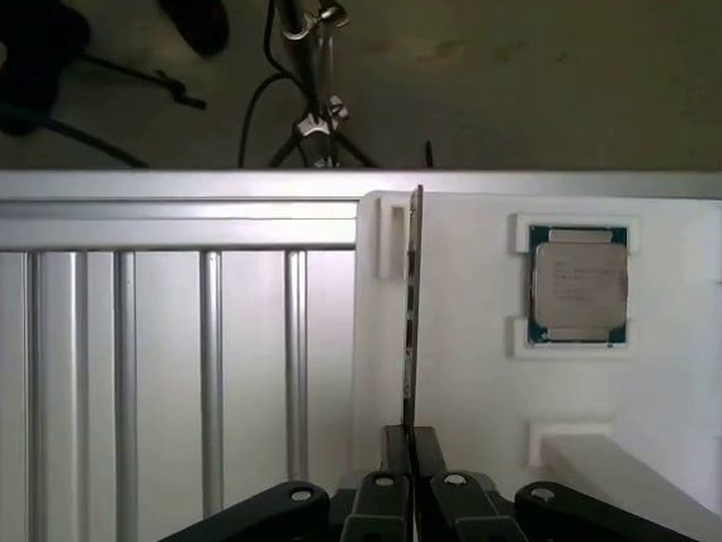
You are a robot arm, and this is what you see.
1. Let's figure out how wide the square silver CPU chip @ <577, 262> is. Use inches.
1.7 in
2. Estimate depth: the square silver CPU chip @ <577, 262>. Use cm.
21.9 cm
